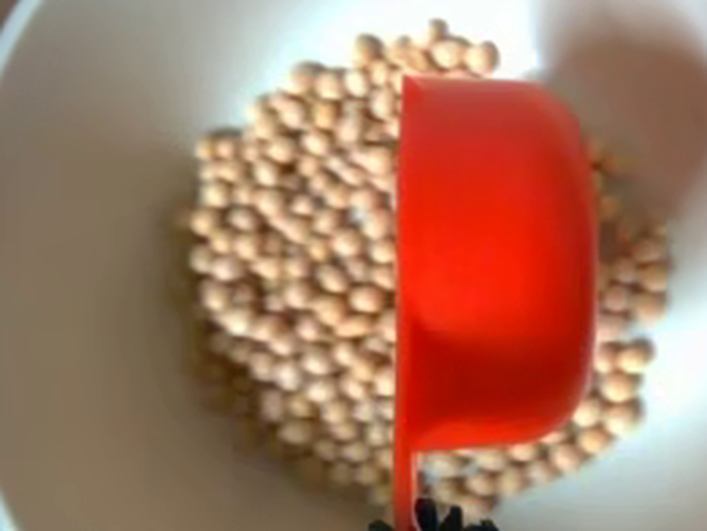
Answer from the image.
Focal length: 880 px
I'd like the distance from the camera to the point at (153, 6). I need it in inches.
7.1 in
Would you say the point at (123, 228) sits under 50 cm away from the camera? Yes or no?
yes
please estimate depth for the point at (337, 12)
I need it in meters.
0.201 m
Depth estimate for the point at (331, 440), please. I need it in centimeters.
21.0 cm
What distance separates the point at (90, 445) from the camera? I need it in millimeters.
189 mm
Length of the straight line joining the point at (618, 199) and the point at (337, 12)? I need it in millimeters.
76 mm
